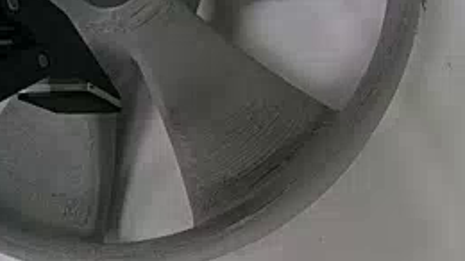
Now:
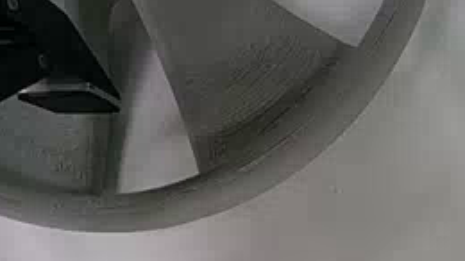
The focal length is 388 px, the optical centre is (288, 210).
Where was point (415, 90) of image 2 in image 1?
[394, 150]
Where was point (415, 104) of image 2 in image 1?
[394, 163]
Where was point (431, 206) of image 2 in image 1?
[407, 257]
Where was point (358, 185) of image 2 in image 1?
[340, 235]
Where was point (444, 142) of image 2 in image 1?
[419, 198]
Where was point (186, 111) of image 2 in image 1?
[184, 165]
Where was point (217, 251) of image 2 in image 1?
out of view
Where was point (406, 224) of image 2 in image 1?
out of view
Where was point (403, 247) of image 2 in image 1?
out of view
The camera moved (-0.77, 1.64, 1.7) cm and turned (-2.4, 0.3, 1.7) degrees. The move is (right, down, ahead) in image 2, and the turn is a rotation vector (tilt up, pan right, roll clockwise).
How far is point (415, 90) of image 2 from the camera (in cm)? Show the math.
In image 1: (394, 150)
Lens distortion: small
With the camera's turn undone = (394, 150) rotated by (2.4, -0.3, -1.7) degrees = (391, 130)
Shift in y = 130 − 90 = 40 px
Pixels from centre = 130 − 210 = -80 px
Depth = (focal length × move down − pixels from centre × move ahead) ÷ shift = (388 × 1.64 − (-80) × 1.7) ÷ 40 = (636.32 − (-136)) ÷ 40 = 772.32 ÷ 40 = 19.3 cm
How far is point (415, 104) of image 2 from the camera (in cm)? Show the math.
In image 1: (394, 163)
Lens distortion: small
With the camera's turn undone = (394, 163) rotated by (2.4, -0.3, -1.7) degrees = (391, 143)
Shift in y = 143 − 104 = 39 px
Pixels from centre = 143 − 210 = -67 px
Depth = (focal length × move down − pixels from centre × move ahead) ÷ shift = (388 × 1.64 − (-67) × 1.7) ÷ 39 = (636.32 − (-113.9)) ÷ 39 = 750.22 ÷ 39 = 19.2 cm
